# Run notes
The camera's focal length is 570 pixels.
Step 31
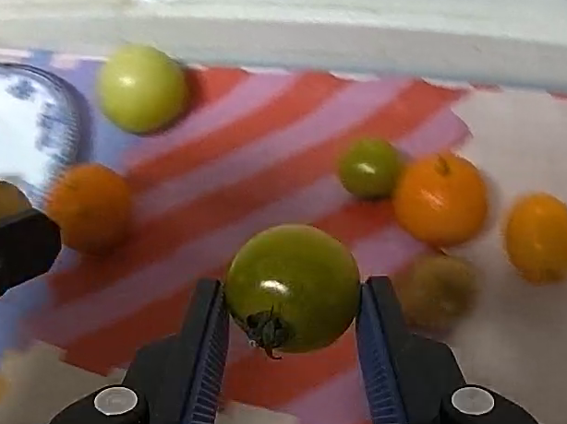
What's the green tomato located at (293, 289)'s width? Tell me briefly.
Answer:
2.8 centimetres
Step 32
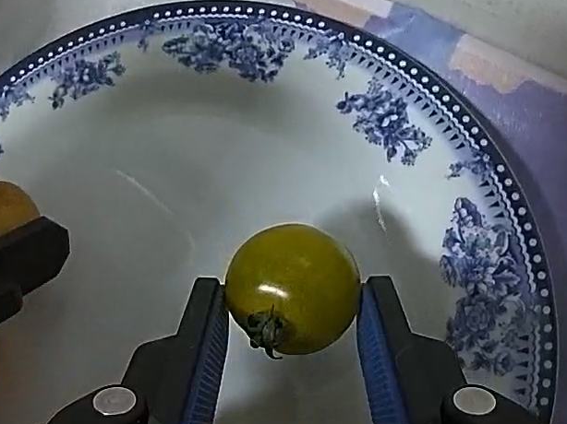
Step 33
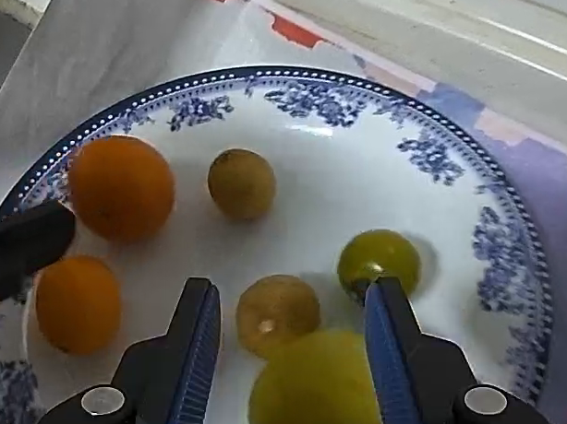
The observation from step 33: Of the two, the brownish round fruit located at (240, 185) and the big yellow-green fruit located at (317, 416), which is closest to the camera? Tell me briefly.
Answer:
The big yellow-green fruit, by the look of it.
